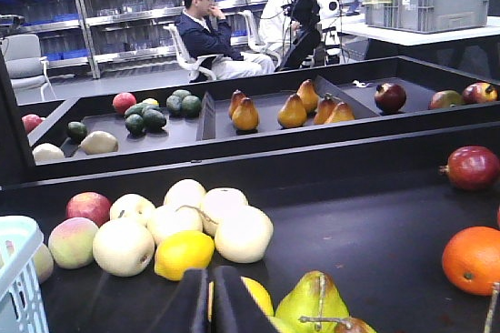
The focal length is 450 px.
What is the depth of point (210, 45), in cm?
313.5
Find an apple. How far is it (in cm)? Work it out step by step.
Pixel: (389, 95)
Endpoints: (374, 98), (405, 98)
Span in the image = 405 - 374 = 31 px
Real span ~ 7.8 cm
Distance from the camera = focal length * real span / span in the image = 450 * 7.8 / 31 = 113.2 cm
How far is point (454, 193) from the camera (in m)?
0.758
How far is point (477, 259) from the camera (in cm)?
49.2
